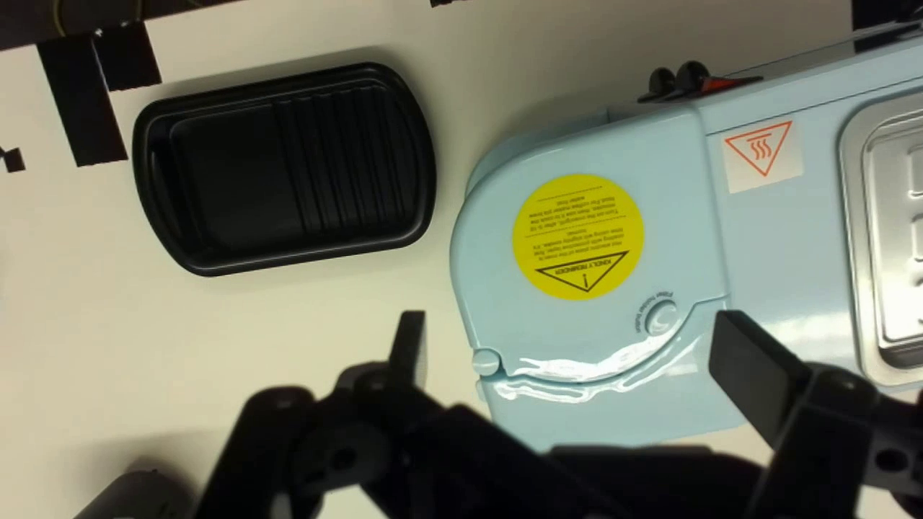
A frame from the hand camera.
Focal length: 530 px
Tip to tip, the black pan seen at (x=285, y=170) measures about 10.5 inches.
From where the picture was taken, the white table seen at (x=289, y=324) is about 20.7 inches away.
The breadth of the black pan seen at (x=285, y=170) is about 6.3 inches.
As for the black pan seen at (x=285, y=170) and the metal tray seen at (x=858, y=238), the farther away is the black pan.
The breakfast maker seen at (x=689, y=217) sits 10.3 inches from the camera.
